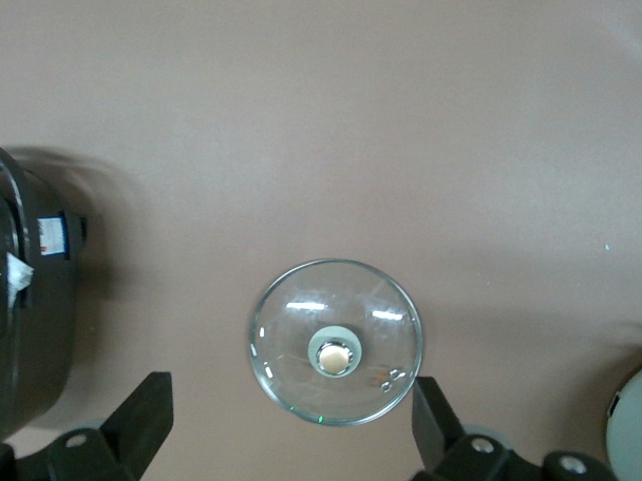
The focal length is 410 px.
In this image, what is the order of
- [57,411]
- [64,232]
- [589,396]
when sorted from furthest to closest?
1. [57,411]
2. [589,396]
3. [64,232]

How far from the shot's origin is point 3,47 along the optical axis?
57.4 cm

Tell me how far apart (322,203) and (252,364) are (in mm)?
251

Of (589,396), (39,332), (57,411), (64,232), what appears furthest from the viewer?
(57,411)

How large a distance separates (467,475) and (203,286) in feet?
1.743

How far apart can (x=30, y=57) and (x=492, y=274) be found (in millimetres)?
712

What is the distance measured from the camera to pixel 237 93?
55.8 centimetres

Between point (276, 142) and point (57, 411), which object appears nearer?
point (276, 142)

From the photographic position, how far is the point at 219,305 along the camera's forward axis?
1.917 ft

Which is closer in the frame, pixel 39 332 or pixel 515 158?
pixel 39 332

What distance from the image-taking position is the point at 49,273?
485mm

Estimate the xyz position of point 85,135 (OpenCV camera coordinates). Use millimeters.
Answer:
(-336, -149, 577)

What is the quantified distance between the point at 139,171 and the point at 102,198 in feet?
0.225

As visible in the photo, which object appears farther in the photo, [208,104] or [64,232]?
[208,104]

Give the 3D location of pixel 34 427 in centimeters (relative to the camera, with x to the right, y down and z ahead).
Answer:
(-44.2, 28.9, 62.0)

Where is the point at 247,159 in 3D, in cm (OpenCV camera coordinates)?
(-10.1, -11.1, 56.4)

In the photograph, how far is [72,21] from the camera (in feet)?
1.853

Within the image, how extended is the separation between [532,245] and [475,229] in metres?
0.079

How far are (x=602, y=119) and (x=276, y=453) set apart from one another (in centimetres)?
64.0

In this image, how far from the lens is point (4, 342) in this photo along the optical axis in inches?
17.26

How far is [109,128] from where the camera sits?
1.883 ft

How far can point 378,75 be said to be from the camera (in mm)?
543

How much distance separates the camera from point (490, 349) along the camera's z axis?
562mm
